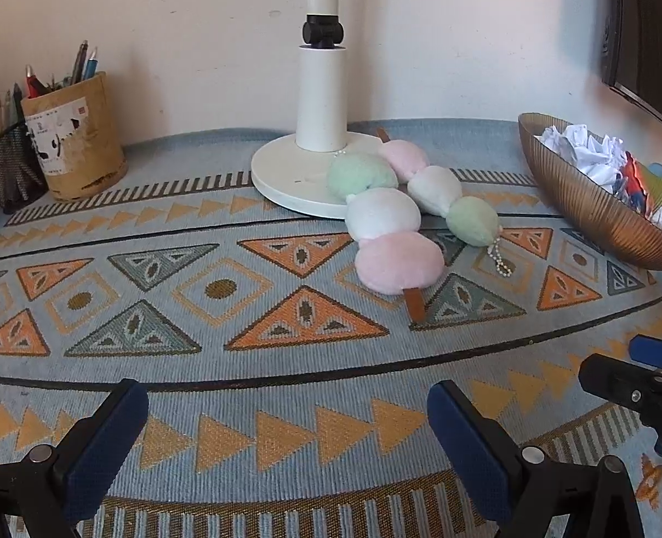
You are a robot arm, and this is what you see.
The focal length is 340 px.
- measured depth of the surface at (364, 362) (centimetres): 16
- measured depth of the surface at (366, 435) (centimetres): 14
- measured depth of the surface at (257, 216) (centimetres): 25
